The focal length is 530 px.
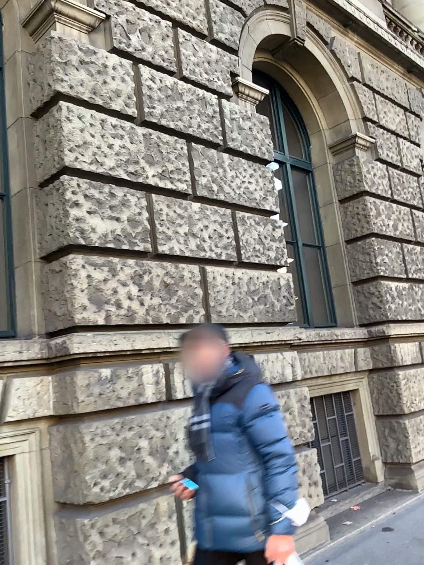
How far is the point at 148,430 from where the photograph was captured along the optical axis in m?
3.33

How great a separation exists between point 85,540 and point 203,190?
2.59m

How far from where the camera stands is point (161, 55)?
13.8 feet

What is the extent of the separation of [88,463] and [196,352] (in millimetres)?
1194

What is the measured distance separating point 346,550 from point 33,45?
449 cm

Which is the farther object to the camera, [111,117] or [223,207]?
[223,207]

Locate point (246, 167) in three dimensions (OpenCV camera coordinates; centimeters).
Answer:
(31, -103, 475)

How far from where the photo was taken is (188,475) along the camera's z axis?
2.38 meters

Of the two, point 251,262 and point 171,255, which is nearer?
point 171,255

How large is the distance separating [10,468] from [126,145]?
221 cm

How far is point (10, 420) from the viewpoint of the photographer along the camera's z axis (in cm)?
314

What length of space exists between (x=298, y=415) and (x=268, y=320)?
0.83m

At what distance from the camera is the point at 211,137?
175 inches

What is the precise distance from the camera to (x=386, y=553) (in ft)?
13.3

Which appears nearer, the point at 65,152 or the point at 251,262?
the point at 65,152

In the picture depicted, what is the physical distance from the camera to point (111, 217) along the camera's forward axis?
3518mm

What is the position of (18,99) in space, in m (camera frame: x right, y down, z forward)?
(-1.35, -1.28, 3.72)

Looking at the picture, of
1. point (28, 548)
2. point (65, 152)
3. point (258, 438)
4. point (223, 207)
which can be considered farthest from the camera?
point (223, 207)

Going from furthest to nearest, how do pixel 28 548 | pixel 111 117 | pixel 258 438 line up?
pixel 111 117, pixel 28 548, pixel 258 438

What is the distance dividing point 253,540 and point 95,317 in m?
1.63

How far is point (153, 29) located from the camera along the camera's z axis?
13.8ft

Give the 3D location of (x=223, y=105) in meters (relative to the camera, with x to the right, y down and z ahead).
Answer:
(0.10, -1.56, 4.67)

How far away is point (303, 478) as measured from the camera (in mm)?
4333
